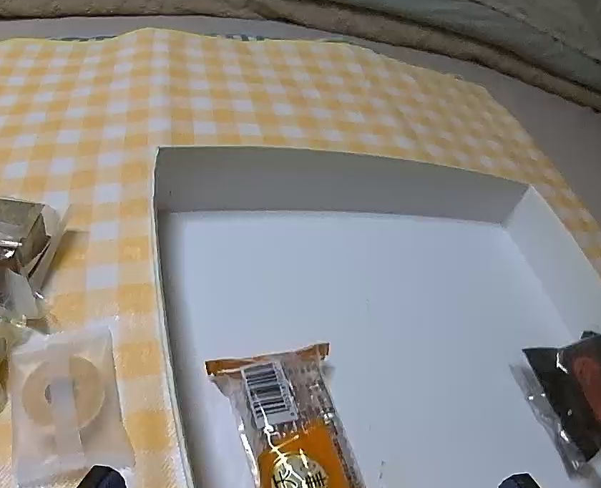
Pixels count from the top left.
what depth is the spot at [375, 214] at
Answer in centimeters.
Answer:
Looks like 36.9 cm.
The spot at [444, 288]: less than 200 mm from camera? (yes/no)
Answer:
No.
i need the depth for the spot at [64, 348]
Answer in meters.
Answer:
Approximately 0.238 m.
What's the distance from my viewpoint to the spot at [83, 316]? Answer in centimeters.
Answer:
Depth: 25.6 cm.
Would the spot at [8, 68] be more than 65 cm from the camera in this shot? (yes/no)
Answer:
No.
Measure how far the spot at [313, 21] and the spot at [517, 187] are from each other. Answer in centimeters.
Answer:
Roughly 54.3 cm.
